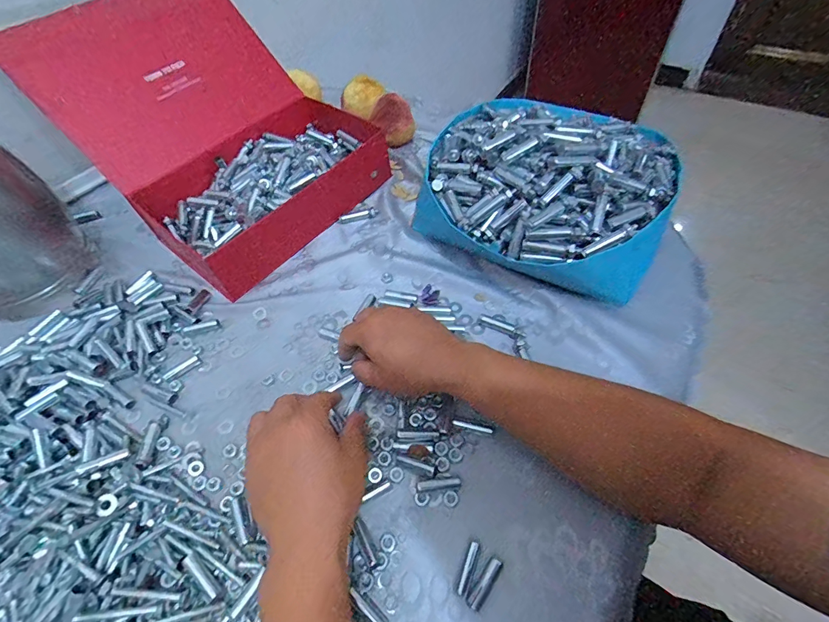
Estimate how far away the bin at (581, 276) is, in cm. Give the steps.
Edges: (431, 148), (666, 230)
Actual span ≈ 29.7 cm
Apparent span = sqrt((666 - 431)^2 + (230 - 148)^2) = 249 px
Focal length ≈ 410 px
Distance = focal length * actual span / apparent span = 410 * 29.7 / 249 = 48.9 cm
